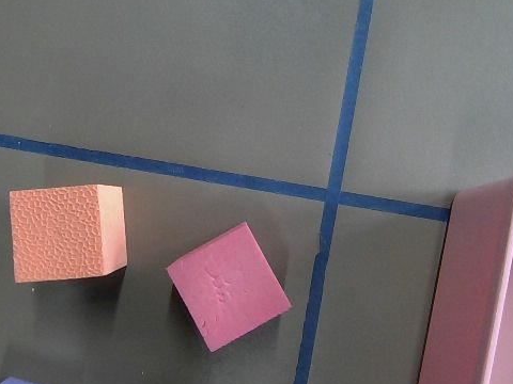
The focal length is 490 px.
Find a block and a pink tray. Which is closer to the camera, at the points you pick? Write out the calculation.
Block: at (232, 293), depth ≈ 31.8 cm
Pink tray: at (479, 325), depth ≈ 28.8 cm
Compare the depths: 28.8 < 31.8
Closer to the camera: pink tray
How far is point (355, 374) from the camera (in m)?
0.371
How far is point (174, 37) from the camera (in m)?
0.380
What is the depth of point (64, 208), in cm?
32.1
